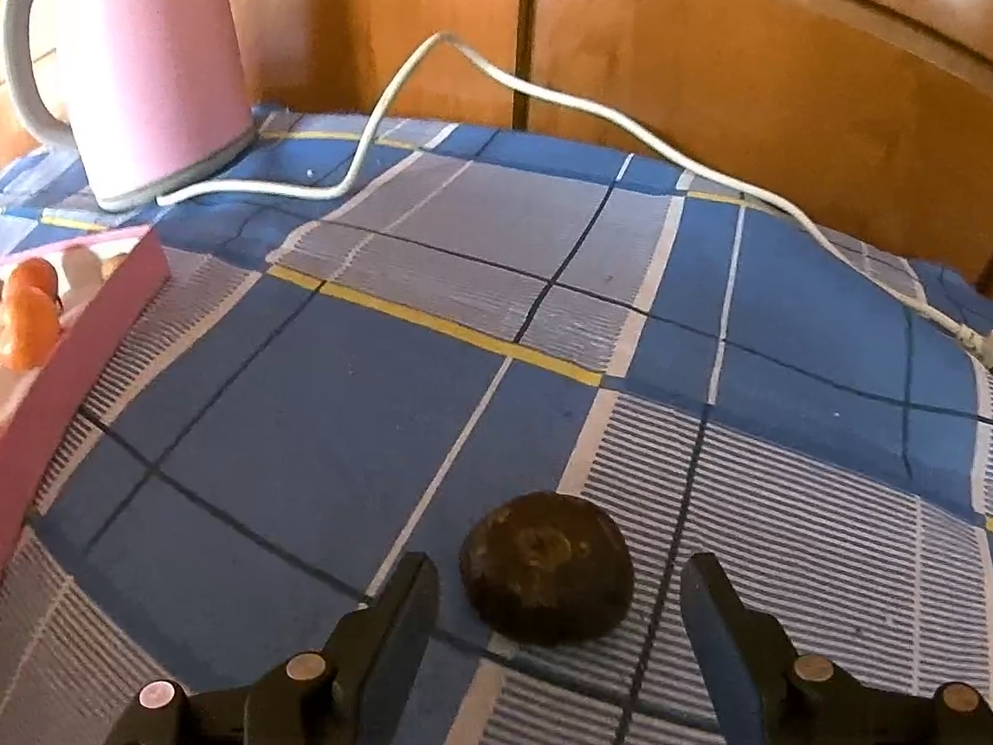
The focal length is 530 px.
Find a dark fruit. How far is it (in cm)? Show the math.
Pixel: (543, 564)
Opposite edges: (463, 582), (630, 555)
Apparent size = √((630 − 463)² + (582 − 555)²) = 169 px
Real size ≈ 4.4 cm
Distance = focal length × real size ÷ apparent size = 530 × 4.4 ÷ 169 = 13.8 cm
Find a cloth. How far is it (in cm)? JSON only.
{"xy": [519, 314], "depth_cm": 22.0}
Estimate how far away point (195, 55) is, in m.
0.230
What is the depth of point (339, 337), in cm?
19.9
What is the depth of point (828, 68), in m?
0.260
